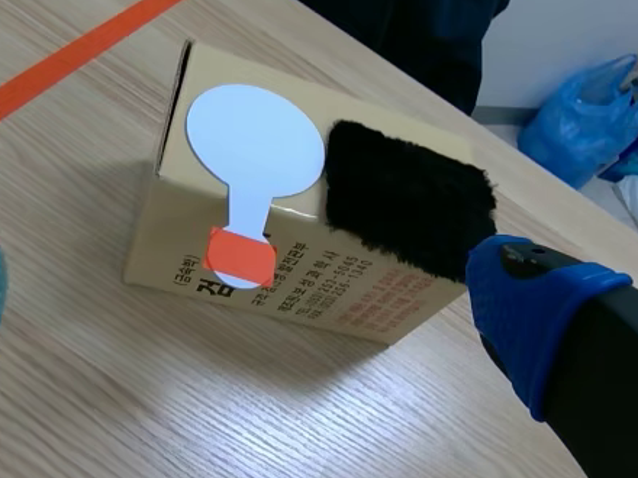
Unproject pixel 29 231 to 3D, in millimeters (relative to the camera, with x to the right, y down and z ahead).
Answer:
(-168, -5, 319)

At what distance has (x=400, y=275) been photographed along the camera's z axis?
300 millimetres

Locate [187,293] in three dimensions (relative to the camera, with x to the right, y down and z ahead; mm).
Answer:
(-77, 32, 329)

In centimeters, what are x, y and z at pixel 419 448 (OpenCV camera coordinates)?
(6.1, 12.8, 34.9)

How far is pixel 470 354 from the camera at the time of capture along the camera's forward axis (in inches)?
15.76

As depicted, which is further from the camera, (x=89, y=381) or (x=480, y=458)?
(x=480, y=458)

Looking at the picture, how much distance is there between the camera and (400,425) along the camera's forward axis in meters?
0.352

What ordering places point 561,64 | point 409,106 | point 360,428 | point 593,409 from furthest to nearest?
1. point 561,64
2. point 409,106
3. point 360,428
4. point 593,409

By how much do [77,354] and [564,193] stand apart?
0.456 meters

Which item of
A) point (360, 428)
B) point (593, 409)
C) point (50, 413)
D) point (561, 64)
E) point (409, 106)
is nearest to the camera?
point (593, 409)

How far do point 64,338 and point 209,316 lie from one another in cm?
8.2

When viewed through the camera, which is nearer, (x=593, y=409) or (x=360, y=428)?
(x=593, y=409)

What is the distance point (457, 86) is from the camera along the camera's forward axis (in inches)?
27.18

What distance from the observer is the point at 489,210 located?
303 millimetres

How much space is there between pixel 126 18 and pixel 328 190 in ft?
0.898

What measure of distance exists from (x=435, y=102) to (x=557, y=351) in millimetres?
488

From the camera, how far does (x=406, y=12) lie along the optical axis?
0.609 meters

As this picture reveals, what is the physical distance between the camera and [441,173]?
0.996 ft

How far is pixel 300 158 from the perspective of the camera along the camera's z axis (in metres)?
0.283

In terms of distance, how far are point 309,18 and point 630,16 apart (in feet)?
5.006

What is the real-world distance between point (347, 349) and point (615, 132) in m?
1.762

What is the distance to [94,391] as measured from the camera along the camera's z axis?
29.0 centimetres
